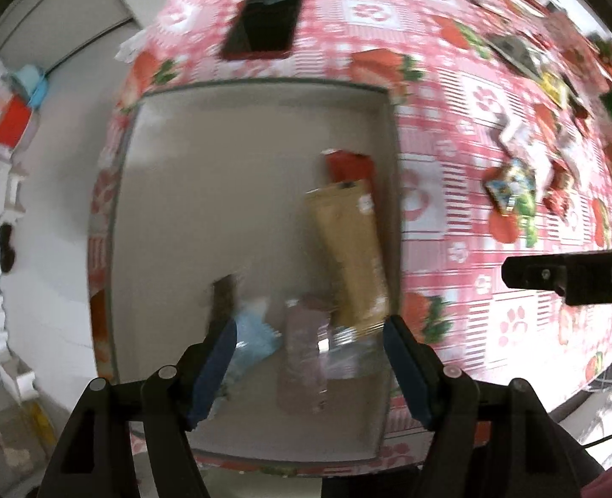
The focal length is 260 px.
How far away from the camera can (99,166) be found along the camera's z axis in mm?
161

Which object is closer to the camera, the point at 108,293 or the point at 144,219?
the point at 108,293

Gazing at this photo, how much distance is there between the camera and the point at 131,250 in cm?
18.4

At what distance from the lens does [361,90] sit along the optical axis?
175mm

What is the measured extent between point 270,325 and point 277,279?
0.114 feet

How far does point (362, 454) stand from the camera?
0.156 metres

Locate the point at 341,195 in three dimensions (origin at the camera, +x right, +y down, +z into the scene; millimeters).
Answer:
(22, -33, 158)

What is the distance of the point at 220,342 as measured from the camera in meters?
0.093

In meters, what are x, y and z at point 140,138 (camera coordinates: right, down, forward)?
(-0.144, -0.096, 0.179)

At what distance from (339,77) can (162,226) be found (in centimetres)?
20.7

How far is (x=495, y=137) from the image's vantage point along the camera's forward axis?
20.5cm

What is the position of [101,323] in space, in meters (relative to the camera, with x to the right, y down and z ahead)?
(-0.165, 0.059, 0.157)

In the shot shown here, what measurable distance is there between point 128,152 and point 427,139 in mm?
257

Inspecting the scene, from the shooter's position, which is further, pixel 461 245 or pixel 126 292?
pixel 461 245

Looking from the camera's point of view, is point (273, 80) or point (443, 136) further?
point (443, 136)

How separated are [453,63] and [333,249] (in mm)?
274

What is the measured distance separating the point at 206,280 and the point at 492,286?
24.8cm

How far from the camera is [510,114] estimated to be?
8.19 inches

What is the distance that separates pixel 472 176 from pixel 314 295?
0.181 metres

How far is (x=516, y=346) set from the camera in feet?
0.625

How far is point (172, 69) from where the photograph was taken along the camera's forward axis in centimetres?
20.4
